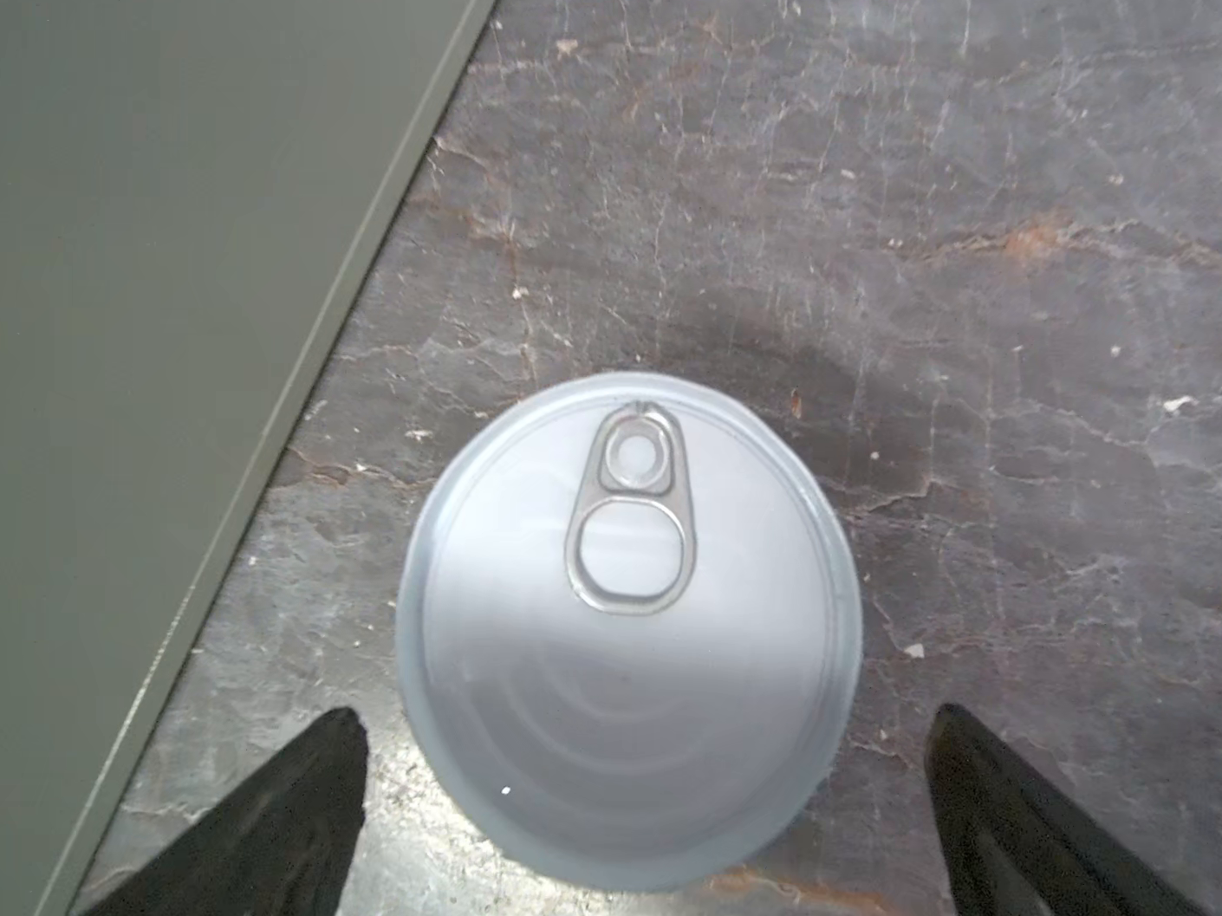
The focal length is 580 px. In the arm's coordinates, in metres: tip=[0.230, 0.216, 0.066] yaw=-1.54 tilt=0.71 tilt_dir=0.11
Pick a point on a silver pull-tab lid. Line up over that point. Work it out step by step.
Silver pull-tab lid: at (633, 509)
Where the gripper would land: (638, 748)
Offset right in the picture ≈ 0.000 m
Offset up in the picture ≈ 0.036 m
Picture right, in the arm's axes = (cos(yaw), sin(yaw)) = (cos(-1.54), sin(-1.54)) = (0.031, -1.000)
Picture up, in the arm's axes = (-sin(yaw), cos(yaw)) = (1.000, 0.031)
Move = offset right × picture right + offset up × picture up = 0.000 × (0.031, -1.000) + 0.036 × (1.000, 0.031) = (0.036, 0.001) m
Goal = tip + move = (0.230, 0.216) + (0.036, 0.001) = (0.266, 0.217) m
Length of the move = √(0.036² + 0.001²) = 0.036 m
Lined up before moving (within 0.02 m)? 0.036 ≥ 0.02, so no
